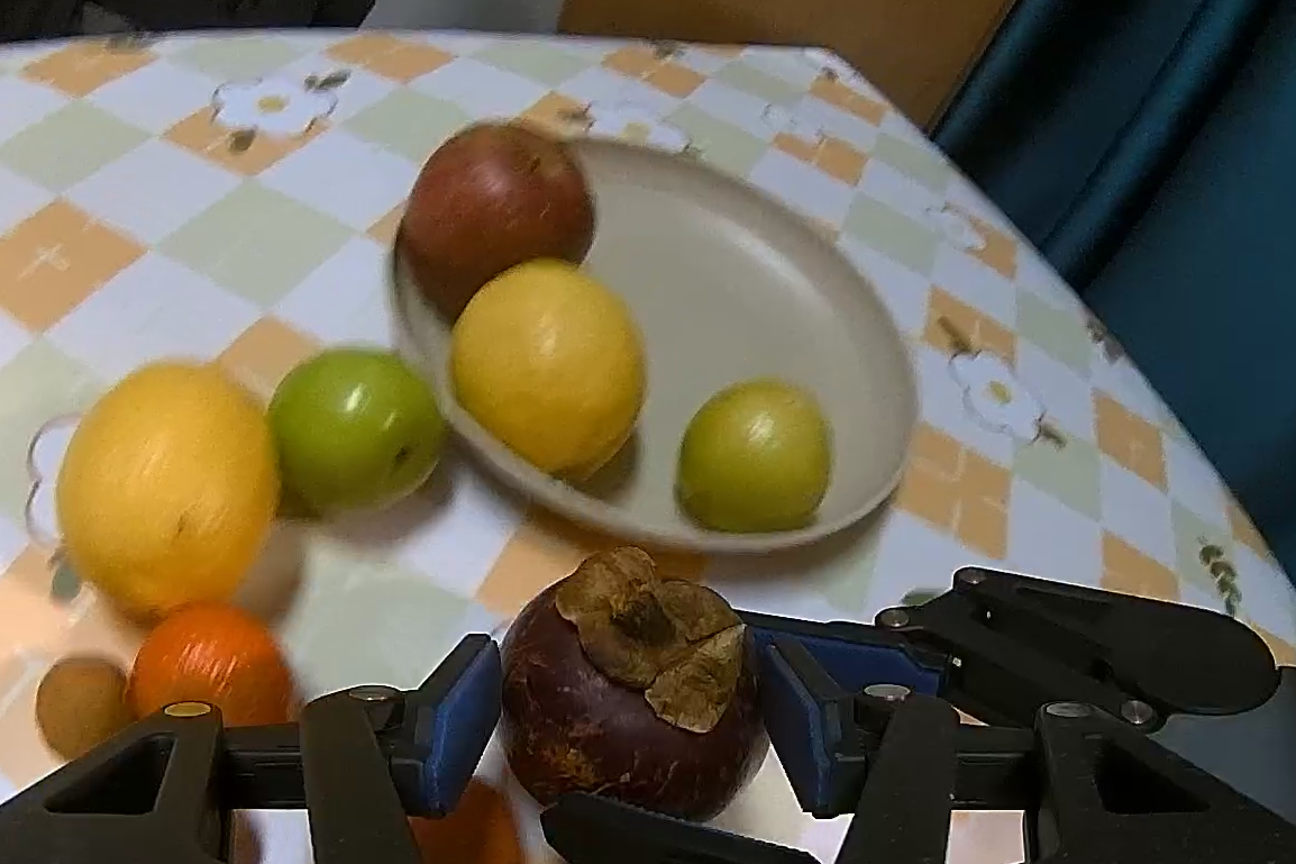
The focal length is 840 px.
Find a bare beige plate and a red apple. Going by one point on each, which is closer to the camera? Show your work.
Bare beige plate: at (730, 282), depth ≈ 33.3 cm
Red apple: at (499, 196), depth ≈ 23.8 cm
Compare the depths: 23.8 < 33.3
Closer to the camera: red apple
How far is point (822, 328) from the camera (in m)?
0.328
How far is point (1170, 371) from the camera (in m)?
0.469
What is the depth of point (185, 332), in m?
0.239
